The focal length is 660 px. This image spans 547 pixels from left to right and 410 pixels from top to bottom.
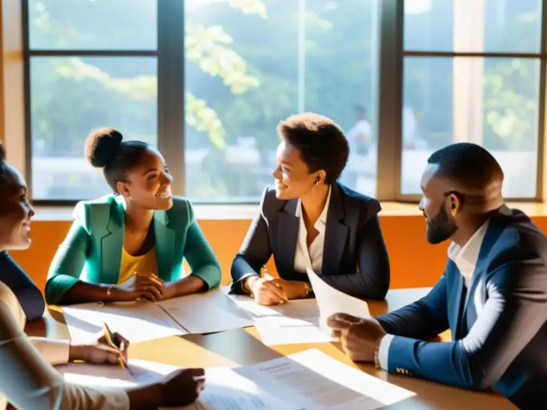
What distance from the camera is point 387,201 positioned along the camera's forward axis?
4.24m

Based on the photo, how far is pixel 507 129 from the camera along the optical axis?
4362mm

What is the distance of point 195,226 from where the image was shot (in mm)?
2651

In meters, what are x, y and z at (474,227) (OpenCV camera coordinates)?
(0.51, 0.06, 1.68)

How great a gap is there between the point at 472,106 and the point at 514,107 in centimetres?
30

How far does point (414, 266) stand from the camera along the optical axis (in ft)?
12.8

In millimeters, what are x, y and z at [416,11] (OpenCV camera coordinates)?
(899, -1216, 4153)

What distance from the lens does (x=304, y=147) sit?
2560mm

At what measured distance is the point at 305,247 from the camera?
2.55 metres

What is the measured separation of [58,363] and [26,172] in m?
2.65

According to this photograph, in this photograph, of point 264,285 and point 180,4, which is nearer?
point 264,285

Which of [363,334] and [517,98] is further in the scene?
[517,98]

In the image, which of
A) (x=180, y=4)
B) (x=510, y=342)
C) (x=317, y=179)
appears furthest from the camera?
(x=180, y=4)

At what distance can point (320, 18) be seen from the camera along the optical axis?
411 cm

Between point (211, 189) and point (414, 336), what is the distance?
2461 mm

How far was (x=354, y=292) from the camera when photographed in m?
2.32

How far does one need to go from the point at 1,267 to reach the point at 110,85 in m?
2.10

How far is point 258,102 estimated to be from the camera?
4094 mm

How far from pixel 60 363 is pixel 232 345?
432mm

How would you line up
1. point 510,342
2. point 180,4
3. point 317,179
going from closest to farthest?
point 510,342
point 317,179
point 180,4

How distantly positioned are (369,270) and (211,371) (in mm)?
991

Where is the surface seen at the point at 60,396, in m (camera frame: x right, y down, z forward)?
(-0.38, 0.34, 1.18)

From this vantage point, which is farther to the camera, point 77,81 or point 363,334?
point 77,81
